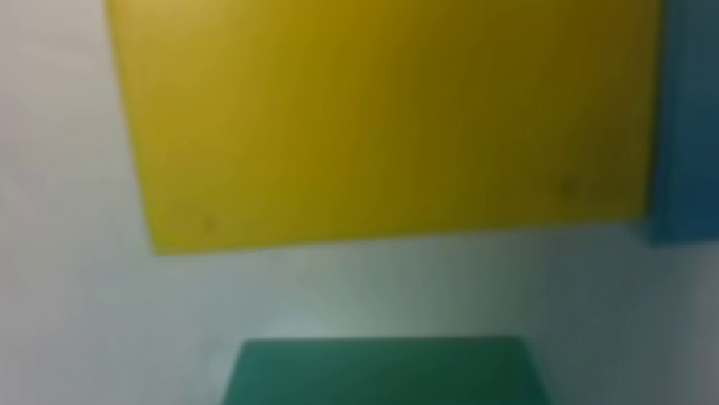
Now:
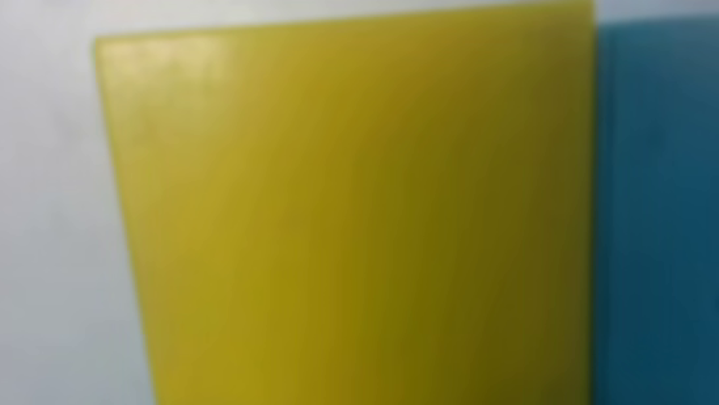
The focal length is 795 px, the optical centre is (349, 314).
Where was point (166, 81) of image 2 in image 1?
out of view
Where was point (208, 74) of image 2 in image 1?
out of view
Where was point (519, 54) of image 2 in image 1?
out of view
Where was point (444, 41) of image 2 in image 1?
out of view
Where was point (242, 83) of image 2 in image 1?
out of view
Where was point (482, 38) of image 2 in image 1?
out of view
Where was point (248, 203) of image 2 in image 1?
out of view
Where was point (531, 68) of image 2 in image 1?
out of view
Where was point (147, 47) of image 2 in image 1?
out of view
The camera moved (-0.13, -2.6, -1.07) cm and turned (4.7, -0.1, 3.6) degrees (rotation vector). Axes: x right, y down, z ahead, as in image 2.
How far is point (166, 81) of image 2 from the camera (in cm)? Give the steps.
Same point in image 1: out of view, so can't triangulate
Depth ≈ 7.6 cm
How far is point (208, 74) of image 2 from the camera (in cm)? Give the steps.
Same point in image 1: out of view, so can't triangulate
Depth ≈ 7.6 cm
